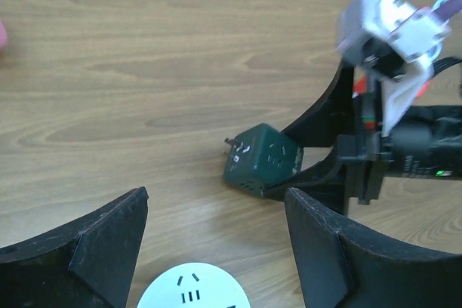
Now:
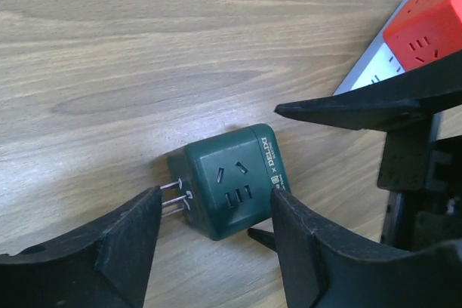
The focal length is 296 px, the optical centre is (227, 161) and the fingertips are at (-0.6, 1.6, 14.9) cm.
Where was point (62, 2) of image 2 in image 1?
[156, 70]
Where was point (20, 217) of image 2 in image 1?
[124, 180]
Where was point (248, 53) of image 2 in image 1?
[262, 99]
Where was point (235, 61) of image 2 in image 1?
[253, 103]
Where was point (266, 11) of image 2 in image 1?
[273, 76]
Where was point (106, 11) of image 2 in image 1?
[178, 74]
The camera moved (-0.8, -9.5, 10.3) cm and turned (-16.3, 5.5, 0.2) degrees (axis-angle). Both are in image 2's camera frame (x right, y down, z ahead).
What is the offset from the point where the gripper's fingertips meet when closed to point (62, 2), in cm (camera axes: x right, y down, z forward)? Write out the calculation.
Match in image 1: (156, 70)
Lens distortion: small
Without the rotation = (156, 70) rotated by (16.3, -5.5, -0.2) degrees = (111, -39)
Shift in x = 111 - 62 = 49 px
Pixels from centre = 111 - 227 = -116 px
Depth = (focal length · move right - pixels from centre · move ahead) / shift = (296 · (-0.8) - (-116) · 10.3) / 49 = (-236.8 - (-1194.8)) / 49 = 958 / 49 = 19.6 cm
Right of the camera ≈ -11.1 cm
Down from the camera ≈ -10.6 cm
Offset = (right, down, depth) - fingertips = (-11.1, -10.6, 19.6) - (-0.6, 1.6, 14.9) = (-10.5, -12.2, 4.7) cm
Between the fingers? no
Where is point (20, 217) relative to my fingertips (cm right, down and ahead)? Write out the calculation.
Match in image 1: (124, 180)
Lens distortion: small
Without the rotation = (124, 180) rotated by (16.3, -5.5, -0.2) degrees = (88, 94)
Shift in y = 94 - 217 = -123 px
Pixels from centre = 94 - 161 = -67 px
Depth = (focal length · move down - pixels from centre · move ahead) / shift = (296 · (-9.5) - (-67) · 10.3) / (-123) = (-2812 - (-690.1)) / (-123) = -2121.9 / (-123) = 17.3 cm
Right of the camera ≈ -12.3 cm
Down from the camera ≈ 3.3 cm
Offset = (right, down, depth) - fingertips = (-12.3, 3.3, 17.3) - (-0.6, 1.6, 14.9) = (-11.7, 1.7, 2.4) cm
Between the fingers? no
